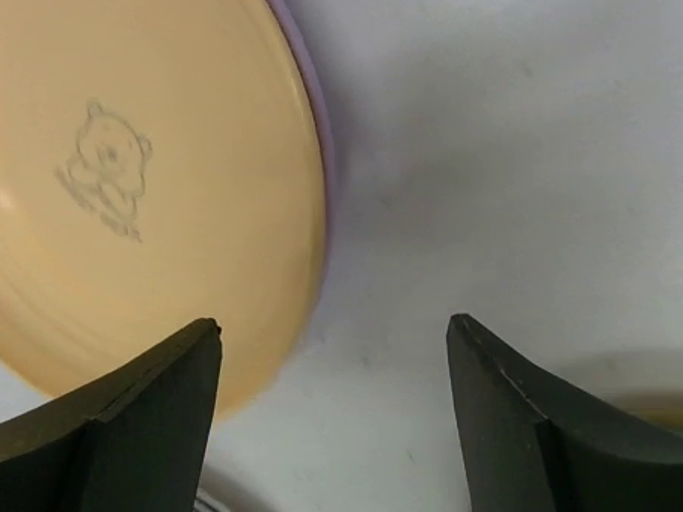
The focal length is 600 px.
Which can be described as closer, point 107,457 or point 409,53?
point 107,457

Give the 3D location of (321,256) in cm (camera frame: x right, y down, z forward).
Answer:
(-0.6, 0.0, 19.1)

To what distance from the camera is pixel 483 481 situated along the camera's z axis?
0.112m

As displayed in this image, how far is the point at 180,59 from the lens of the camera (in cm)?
19.1

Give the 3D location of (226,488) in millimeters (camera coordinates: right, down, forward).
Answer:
(-55, 112, 287)

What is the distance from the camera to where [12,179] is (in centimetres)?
24.4

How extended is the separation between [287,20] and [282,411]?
0.156m

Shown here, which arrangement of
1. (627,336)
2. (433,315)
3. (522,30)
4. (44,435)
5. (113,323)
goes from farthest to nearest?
1. (113,323)
2. (433,315)
3. (627,336)
4. (522,30)
5. (44,435)

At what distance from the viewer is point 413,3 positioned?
0.167 meters

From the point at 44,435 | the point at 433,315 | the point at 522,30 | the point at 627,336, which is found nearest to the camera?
the point at 44,435

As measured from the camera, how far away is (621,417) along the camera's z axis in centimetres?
8.2

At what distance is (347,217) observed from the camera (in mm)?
202

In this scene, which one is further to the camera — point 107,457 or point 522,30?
point 522,30

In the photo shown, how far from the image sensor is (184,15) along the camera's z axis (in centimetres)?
18.2

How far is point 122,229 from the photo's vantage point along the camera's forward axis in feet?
0.764

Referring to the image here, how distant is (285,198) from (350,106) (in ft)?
0.116

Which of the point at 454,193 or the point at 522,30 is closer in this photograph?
the point at 522,30

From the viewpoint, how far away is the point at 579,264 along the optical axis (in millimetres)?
178

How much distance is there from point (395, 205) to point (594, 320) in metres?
0.072

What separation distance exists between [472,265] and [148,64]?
0.412 ft

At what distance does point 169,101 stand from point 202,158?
2.2 centimetres

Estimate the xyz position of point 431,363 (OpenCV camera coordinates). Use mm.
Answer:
(32, 38, 213)

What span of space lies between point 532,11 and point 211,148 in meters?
0.107
